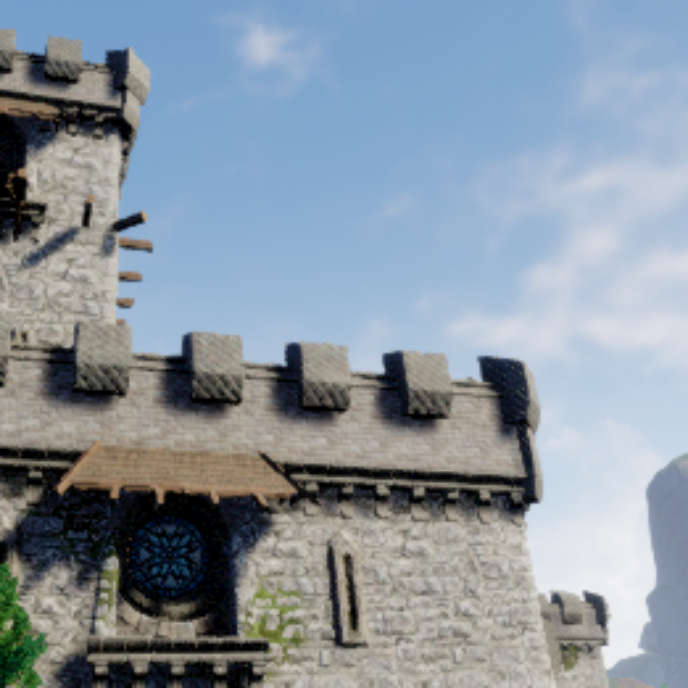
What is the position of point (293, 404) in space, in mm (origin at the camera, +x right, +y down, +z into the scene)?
(-1441, 1639, 22614)

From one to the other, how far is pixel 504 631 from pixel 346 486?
5.41m

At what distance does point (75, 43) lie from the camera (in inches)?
1246

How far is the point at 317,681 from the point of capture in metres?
19.9

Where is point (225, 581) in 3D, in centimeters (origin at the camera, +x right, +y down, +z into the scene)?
(-301, 592, 2067)

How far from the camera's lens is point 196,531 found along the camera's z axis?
69.6ft

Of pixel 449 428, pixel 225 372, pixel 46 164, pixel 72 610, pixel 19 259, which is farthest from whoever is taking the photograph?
pixel 46 164

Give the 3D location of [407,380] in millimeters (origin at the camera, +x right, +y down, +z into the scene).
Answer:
(1580, 1035, 23727)

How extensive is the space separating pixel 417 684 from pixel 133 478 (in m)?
8.54

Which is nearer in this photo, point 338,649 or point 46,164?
point 338,649

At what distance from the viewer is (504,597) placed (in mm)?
22912

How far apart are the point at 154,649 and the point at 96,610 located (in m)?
1.60

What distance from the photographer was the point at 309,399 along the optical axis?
22485 mm

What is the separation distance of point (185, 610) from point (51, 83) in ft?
69.4

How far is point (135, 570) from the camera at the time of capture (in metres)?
20.2

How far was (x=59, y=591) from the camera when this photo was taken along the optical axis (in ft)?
60.5

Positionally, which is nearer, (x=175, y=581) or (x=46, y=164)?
(x=175, y=581)

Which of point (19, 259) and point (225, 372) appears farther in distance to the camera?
point (19, 259)

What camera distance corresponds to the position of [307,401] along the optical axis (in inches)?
883

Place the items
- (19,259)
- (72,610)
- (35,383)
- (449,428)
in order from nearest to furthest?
(72,610)
(35,383)
(449,428)
(19,259)

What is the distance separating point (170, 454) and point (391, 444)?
20.2 feet

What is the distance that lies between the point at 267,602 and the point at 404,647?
3.62 m

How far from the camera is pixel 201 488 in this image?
1974 cm
